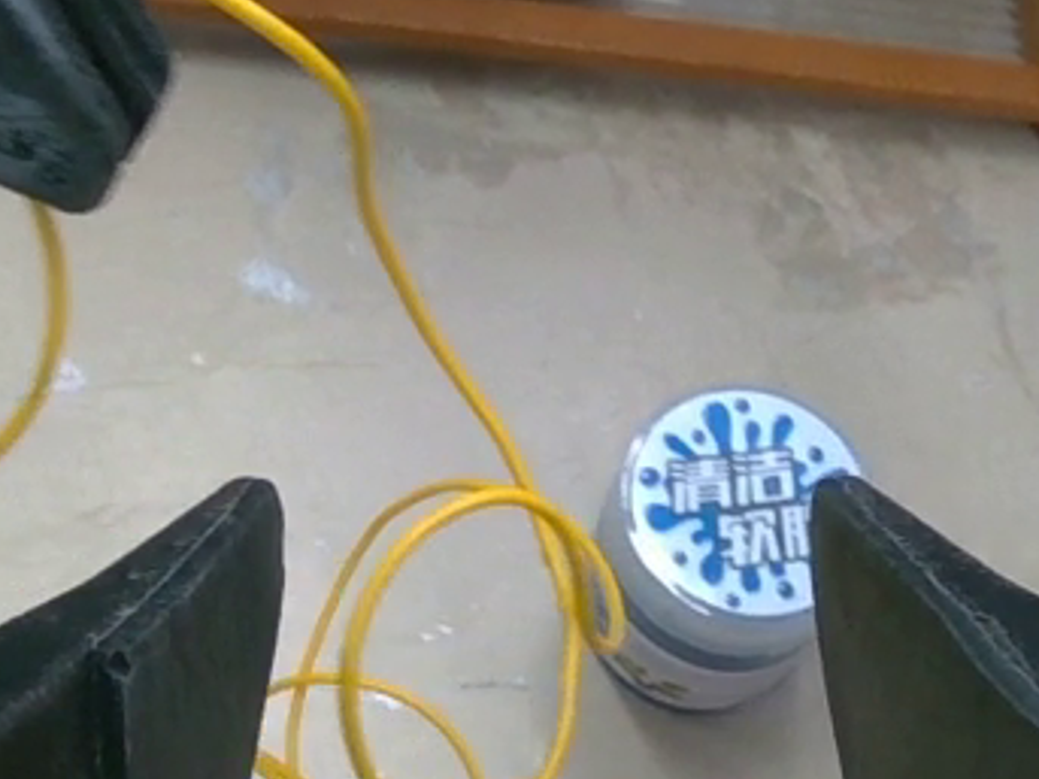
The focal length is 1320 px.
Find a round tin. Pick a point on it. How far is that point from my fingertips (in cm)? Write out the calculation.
Where the fingertips would meet: at (543, 501), depth ≈ 15.0 cm
Round tin: at (734, 453), depth ≈ 32.0 cm
Ahead = object depth - fingertip depth = 32.0 - 15.0 = 17.0 cm
Right of the fingertips ≈ 4.4 cm
Down from the fingertips ≈ 0.6 cm
Straight-line distance = sqrt(ahead^2 + right^2 + down^2) = sqrt(17.0^2 + 4.4^2 + 0.6^2) = 17.6 cm
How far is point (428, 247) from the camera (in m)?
0.424
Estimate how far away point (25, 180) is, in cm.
12.5
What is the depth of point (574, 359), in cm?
40.9
